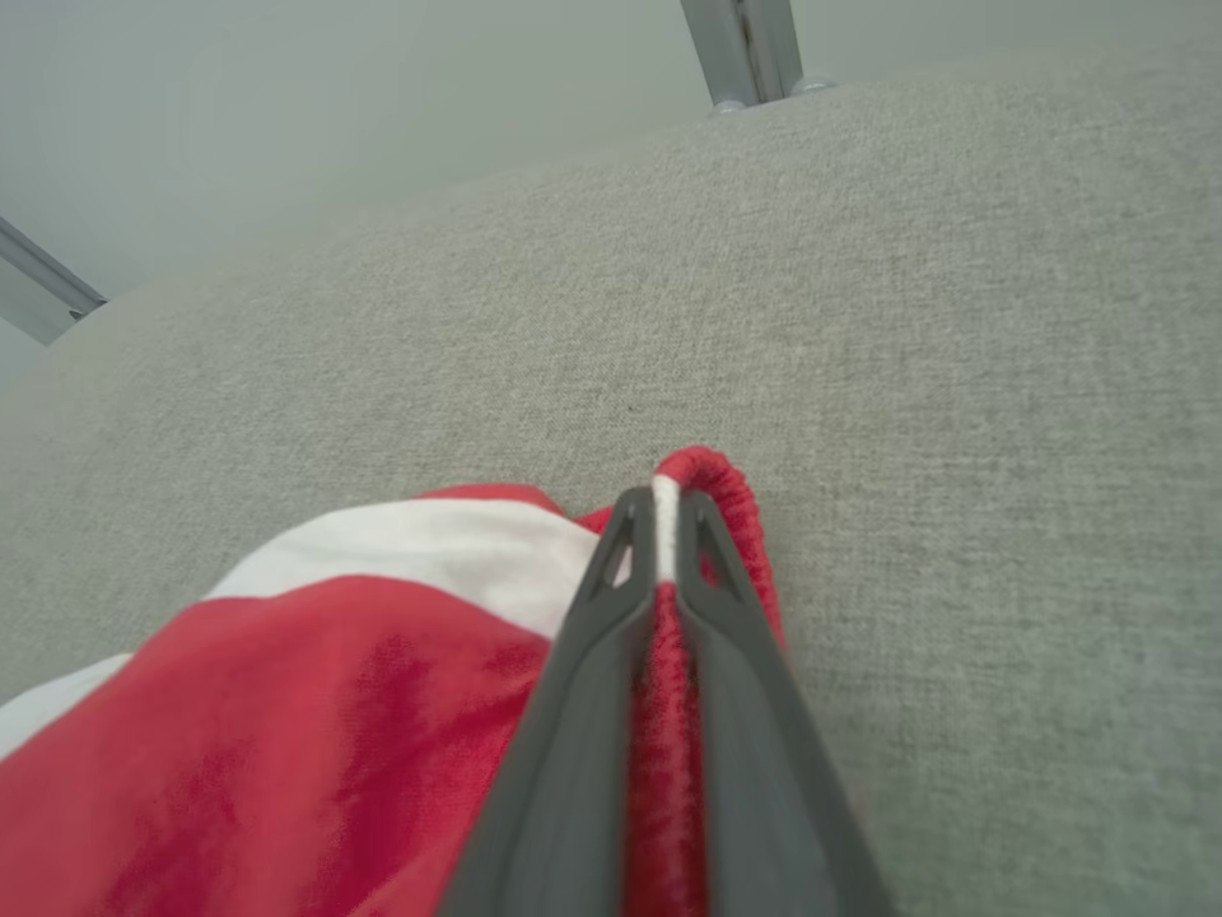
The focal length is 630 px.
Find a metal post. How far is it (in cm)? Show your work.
Pixel: (746, 52)
Endpoints: (698, 57), (796, 38)
Apparent span = √((796 − 698)² + (57 − 38)²) = 100 px
True span ≈ 7.5 cm
Depth = focal length × true span ÷ apparent span = 630 × 7.5 ÷ 100 = 47.2 cm
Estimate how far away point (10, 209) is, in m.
0.80
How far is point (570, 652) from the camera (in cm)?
7.4
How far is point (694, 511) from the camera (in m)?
0.10
